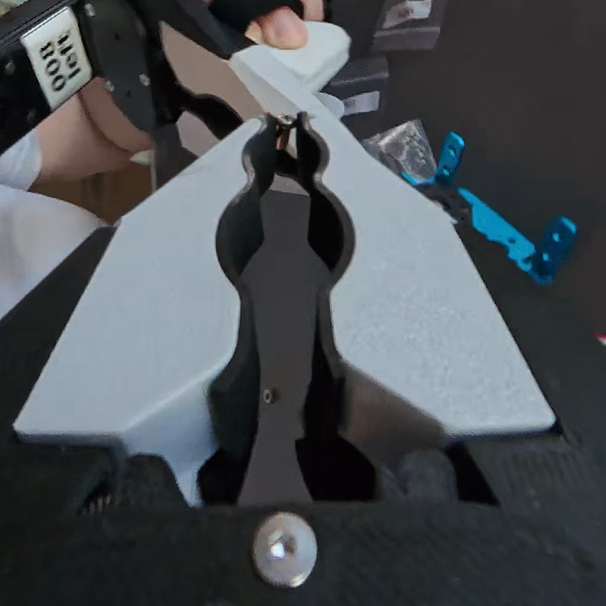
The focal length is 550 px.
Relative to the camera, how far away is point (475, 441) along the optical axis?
0.069 meters

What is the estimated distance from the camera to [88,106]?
1.377 ft

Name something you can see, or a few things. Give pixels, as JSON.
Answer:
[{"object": "small metal screw", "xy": [282, 136]}, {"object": "loose blue bracket", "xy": [497, 235]}]

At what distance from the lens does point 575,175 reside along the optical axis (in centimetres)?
18.6

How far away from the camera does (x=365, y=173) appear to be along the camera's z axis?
0.345 feet

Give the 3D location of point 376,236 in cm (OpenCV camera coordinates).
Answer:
(1.2, -1.2, 9.3)

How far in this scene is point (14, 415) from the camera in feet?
0.231

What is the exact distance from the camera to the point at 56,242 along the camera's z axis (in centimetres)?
43.6

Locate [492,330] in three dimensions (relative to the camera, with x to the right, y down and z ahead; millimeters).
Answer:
(26, 3, 80)

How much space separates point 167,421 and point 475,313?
4.4cm

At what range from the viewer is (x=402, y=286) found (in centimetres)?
8.5

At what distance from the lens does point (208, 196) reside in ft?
0.328
